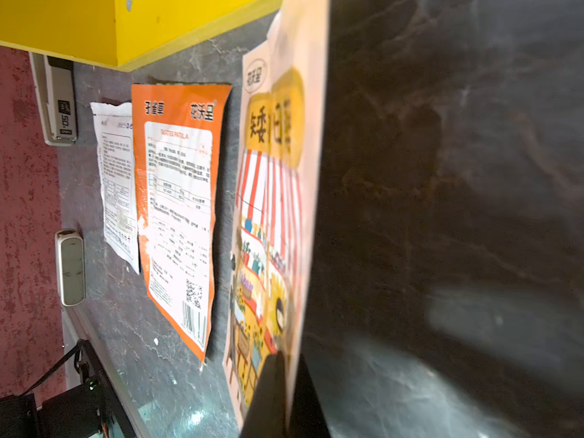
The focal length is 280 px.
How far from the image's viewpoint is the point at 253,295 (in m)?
0.144

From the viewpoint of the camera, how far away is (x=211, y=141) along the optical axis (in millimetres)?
160

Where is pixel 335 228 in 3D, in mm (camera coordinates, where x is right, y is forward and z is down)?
(17, 117, 3)

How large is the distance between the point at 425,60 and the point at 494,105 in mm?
24

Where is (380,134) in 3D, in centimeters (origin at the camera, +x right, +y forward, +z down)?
(3.1, 10.0, -2.8)

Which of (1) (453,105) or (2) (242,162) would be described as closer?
(1) (453,105)

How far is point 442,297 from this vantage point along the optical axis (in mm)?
93

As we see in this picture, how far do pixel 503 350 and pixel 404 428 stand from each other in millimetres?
47

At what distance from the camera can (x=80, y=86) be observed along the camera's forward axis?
13.62 inches

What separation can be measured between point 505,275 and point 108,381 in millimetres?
457

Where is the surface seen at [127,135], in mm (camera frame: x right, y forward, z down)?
(-149, 249, -71)

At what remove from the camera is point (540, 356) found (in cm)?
7.9

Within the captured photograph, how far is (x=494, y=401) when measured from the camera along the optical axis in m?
0.088

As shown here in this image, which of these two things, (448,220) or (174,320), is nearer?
(448,220)

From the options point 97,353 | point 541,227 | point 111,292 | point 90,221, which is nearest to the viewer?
point 541,227

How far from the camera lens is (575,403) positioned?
0.249ft

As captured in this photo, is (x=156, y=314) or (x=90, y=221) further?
(x=90, y=221)

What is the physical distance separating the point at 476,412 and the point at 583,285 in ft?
0.153

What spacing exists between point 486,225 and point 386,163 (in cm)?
3.4

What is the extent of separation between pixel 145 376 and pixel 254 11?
1.044 ft

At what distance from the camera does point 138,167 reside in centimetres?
23.5

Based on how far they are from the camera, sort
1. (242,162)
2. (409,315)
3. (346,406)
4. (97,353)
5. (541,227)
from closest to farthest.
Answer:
(541,227)
(409,315)
(346,406)
(242,162)
(97,353)

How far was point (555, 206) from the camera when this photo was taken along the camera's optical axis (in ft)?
0.240
